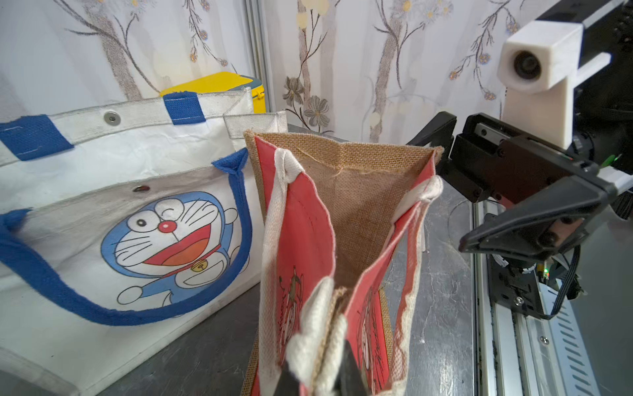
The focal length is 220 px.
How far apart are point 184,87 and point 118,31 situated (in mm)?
131

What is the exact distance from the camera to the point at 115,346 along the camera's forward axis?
24.3cm

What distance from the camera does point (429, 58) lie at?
0.502 meters

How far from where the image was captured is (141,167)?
0.278 metres

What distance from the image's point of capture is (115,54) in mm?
400

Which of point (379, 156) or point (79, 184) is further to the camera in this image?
point (79, 184)

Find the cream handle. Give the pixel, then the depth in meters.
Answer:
[308, 328], 0.071 meters

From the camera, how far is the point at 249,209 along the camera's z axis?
261 millimetres

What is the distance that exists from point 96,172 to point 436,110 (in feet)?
2.120

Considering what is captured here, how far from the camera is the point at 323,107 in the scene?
66.8 cm

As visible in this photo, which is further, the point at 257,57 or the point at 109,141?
the point at 257,57

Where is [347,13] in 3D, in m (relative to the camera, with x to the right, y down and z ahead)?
(0.059, -0.395, 0.513)

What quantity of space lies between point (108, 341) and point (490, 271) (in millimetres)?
517

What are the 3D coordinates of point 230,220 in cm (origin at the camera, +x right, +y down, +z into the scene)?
(-10.7, 2.7, 25.7)

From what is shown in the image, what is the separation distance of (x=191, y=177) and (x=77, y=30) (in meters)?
0.381

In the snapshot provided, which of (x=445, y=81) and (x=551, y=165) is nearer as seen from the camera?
(x=551, y=165)

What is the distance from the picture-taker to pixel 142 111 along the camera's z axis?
25.4 cm

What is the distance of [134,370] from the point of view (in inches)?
10.35
